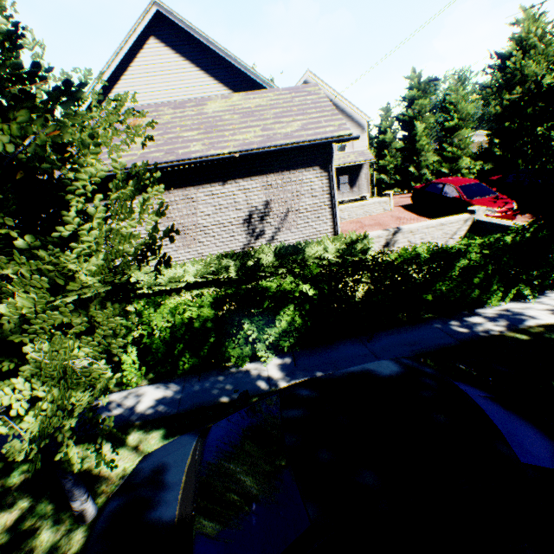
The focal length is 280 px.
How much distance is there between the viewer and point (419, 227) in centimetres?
1008

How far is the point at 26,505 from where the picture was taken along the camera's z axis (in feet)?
12.5

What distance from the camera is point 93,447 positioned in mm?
2404

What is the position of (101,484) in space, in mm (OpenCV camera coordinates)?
(-2498, 2954, 3947)

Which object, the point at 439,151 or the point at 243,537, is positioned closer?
the point at 243,537

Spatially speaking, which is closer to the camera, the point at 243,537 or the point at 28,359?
the point at 243,537

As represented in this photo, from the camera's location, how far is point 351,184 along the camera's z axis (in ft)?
88.1

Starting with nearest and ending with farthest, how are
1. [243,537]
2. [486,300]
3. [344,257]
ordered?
[243,537], [486,300], [344,257]

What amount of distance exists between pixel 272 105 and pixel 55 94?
30.5 feet

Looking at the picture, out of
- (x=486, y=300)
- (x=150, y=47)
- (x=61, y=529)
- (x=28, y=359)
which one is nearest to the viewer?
(x=28, y=359)

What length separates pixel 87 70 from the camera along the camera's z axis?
357 cm

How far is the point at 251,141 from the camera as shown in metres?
8.55

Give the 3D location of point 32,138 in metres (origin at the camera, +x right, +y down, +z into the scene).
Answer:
(-2.40, -1.36, 2.72)

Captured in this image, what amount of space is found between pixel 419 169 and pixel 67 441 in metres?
33.2

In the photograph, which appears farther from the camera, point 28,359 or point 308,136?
point 308,136

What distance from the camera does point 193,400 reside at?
5.34 meters

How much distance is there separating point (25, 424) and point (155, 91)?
16.4 m

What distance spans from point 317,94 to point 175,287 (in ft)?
28.3

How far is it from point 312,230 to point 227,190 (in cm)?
315

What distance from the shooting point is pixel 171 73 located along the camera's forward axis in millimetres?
13945

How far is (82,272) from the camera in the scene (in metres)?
2.74

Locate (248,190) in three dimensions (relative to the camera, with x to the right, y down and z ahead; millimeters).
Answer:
(-903, -2764, 8891)

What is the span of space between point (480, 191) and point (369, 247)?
747cm
